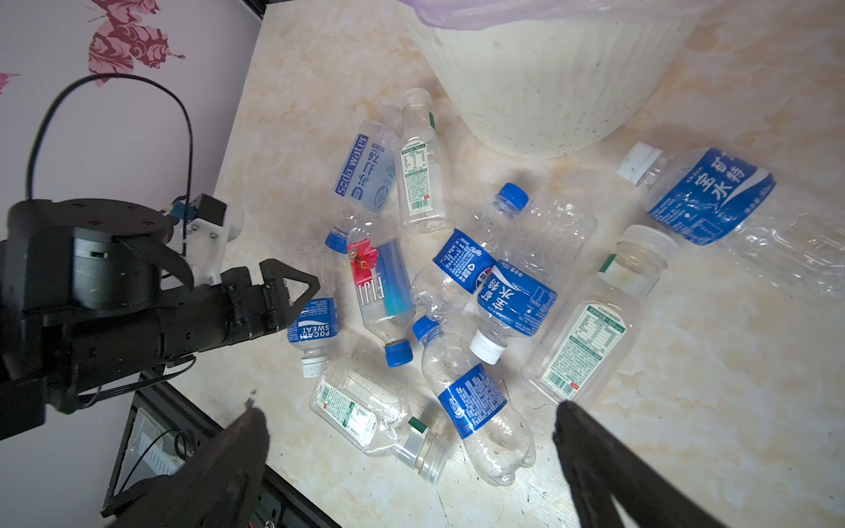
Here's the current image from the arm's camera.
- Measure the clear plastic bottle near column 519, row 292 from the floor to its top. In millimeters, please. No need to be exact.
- It stands 63 millimetres high.
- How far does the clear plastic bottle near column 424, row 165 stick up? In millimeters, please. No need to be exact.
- I'd say 59 millimetres.
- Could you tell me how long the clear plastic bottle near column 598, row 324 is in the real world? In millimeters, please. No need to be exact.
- My estimate is 160 millimetres.
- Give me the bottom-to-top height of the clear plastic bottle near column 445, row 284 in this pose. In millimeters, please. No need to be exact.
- It stands 58 millimetres high.
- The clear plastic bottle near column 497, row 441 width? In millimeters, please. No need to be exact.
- Just about 52 millimetres.
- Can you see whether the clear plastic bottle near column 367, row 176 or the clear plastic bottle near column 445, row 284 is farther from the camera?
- That would be the clear plastic bottle near column 367, row 176.
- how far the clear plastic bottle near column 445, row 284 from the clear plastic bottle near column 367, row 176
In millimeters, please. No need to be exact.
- I get 156 millimetres.
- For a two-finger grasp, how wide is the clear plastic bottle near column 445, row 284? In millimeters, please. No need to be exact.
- It's about 50 millimetres across.
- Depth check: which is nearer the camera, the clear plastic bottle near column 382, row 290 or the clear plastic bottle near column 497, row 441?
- The clear plastic bottle near column 497, row 441, it seems.
